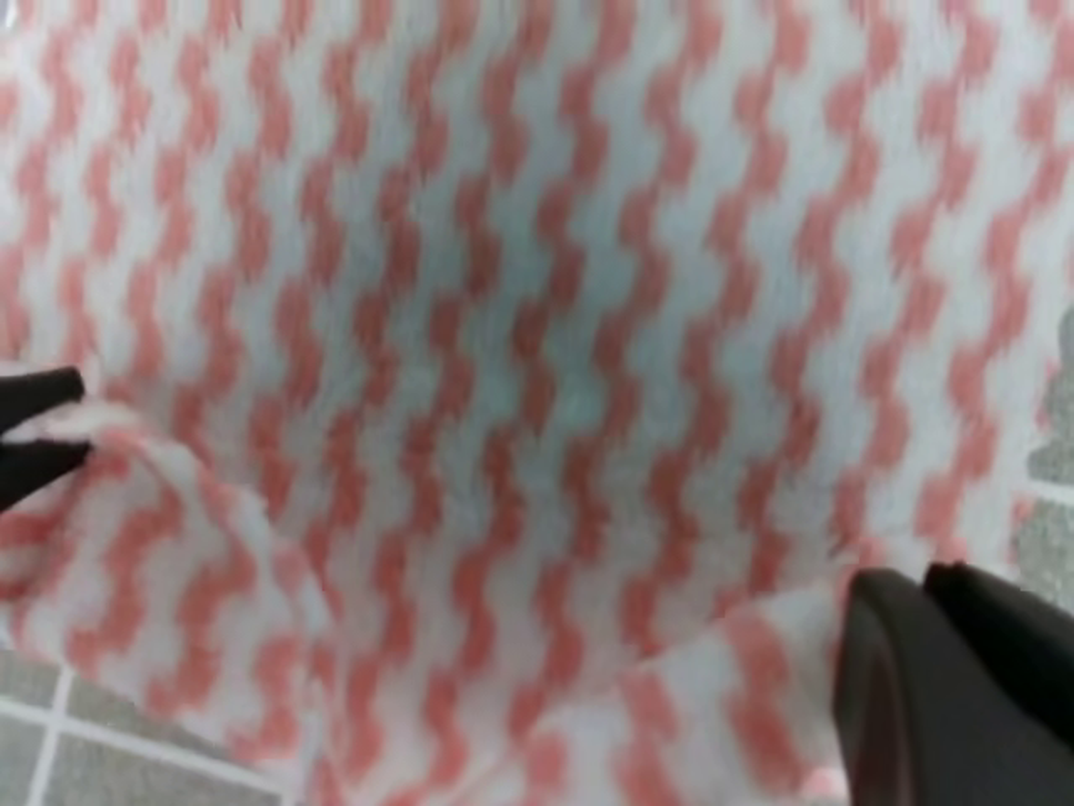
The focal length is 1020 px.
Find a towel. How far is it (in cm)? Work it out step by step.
Location: (505, 336)
Endpoints: (88, 402), (1039, 402)
Apparent span = 1039 − 88 = 951 px
Real span ≈ 16.2 cm
Distance from the camera = focal length × real span / apparent span = 1020 × 16.2 / 951 = 17.4 cm
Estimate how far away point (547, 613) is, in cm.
17.1
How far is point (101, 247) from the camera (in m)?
0.19
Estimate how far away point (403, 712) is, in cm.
17.4
